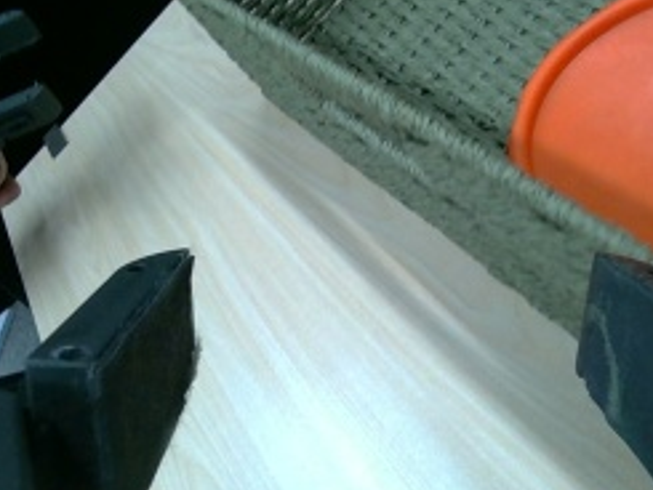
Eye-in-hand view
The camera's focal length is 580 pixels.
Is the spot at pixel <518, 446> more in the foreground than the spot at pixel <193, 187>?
Yep.

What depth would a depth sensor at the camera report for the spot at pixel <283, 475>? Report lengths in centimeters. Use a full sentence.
The camera sees the spot at pixel <283, 475> at a depth of 28 cm.

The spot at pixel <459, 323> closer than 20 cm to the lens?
Nope.

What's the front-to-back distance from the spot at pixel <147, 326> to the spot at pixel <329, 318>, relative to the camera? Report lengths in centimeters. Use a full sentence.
In this image, the spot at pixel <329, 318> is behind the spot at pixel <147, 326> by roughly 23 cm.

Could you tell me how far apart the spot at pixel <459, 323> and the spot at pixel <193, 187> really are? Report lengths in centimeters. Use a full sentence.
The spot at pixel <193, 187> lies at a distance from the spot at pixel <459, 323> of about 23 cm.

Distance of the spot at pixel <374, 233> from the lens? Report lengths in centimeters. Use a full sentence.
The spot at pixel <374, 233> is at a depth of 31 cm.

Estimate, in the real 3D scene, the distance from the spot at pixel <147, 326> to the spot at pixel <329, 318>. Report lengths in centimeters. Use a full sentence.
The straight-line distance between the spot at pixel <147, 326> and the spot at pixel <329, 318> is 23 cm.

